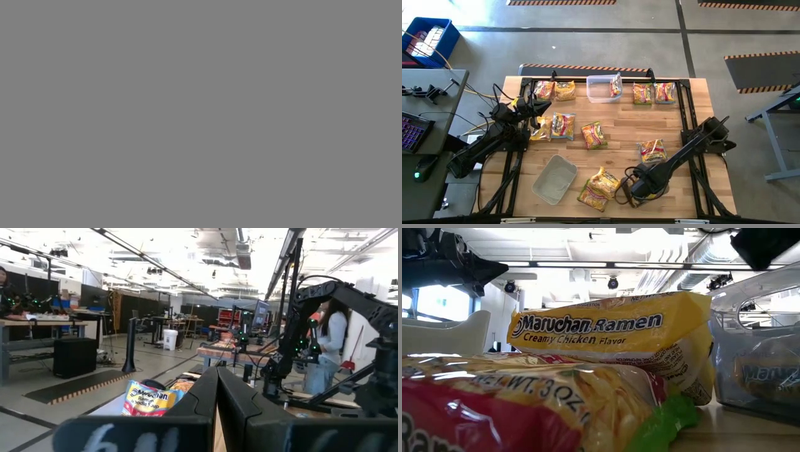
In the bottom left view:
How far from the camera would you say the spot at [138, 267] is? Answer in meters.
5.46 meters
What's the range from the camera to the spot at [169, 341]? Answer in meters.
5.75 meters
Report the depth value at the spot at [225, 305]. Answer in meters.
5.68 meters
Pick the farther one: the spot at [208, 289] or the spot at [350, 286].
The spot at [208, 289]
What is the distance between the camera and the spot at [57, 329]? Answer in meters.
3.41 meters
